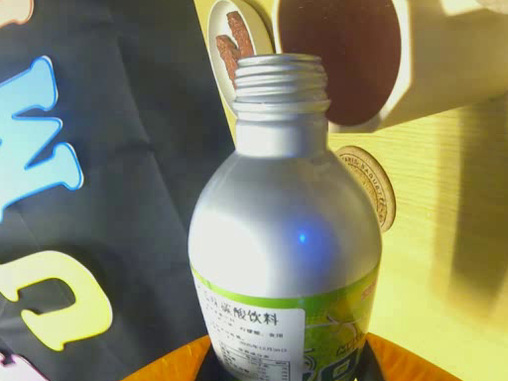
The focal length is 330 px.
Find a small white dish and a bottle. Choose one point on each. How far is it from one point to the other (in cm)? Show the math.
Small white dish: at (217, 17), depth ~ 39.9 cm
Bottle: at (284, 228), depth ~ 8.2 cm
Difference in the image plane ~ 35.7 cm
Depth difference = 39.9 - 8.2 = 31.7 cm
Distance = sqrt(difference in the image plane**2 + depth difference**2) = sqrt(35.7**2 + 31.7**2) = 47.7 cm
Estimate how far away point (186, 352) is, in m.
0.123
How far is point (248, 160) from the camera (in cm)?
9.0
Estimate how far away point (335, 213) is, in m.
0.087
